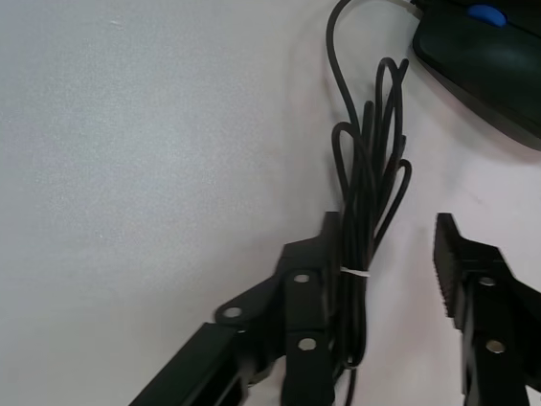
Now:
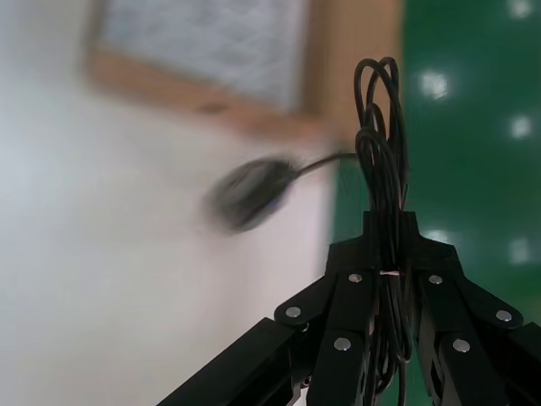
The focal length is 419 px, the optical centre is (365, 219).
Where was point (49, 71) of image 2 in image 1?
out of view
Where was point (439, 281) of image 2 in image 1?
on the gripper
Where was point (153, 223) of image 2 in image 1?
[511, 159]
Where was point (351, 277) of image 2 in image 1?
on the gripper
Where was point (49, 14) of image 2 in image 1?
out of view
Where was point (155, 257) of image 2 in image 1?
[516, 212]
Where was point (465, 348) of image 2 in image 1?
on the gripper
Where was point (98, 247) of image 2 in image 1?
[445, 198]
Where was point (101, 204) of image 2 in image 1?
[444, 131]
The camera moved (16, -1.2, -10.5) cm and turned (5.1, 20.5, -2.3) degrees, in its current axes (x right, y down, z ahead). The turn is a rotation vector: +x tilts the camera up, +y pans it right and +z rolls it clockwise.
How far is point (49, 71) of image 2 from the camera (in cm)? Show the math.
In image 1: out of view, so can't triangulate
Estimated depth ≈ 29.1 cm
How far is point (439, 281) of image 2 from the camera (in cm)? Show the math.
In image 1: it moves with the camera, so can't triangulate
Estimated depth ≈ 11.4 cm
